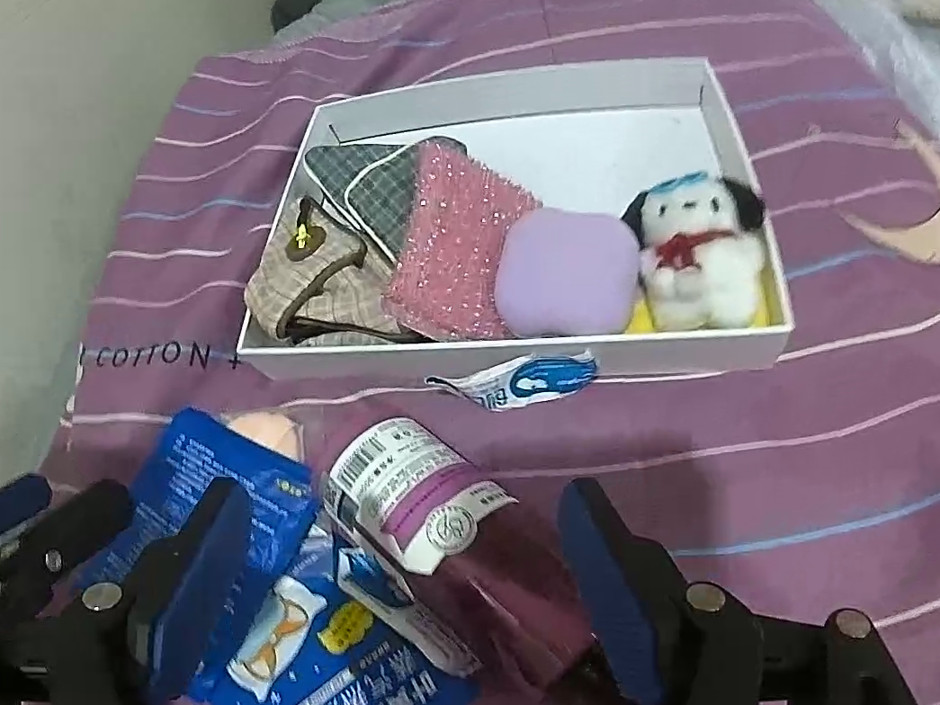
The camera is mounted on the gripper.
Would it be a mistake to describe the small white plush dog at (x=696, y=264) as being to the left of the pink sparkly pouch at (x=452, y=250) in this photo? yes
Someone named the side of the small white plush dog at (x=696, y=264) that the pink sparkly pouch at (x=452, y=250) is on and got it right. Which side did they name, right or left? left
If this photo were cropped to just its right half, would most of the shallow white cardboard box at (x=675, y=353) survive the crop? yes
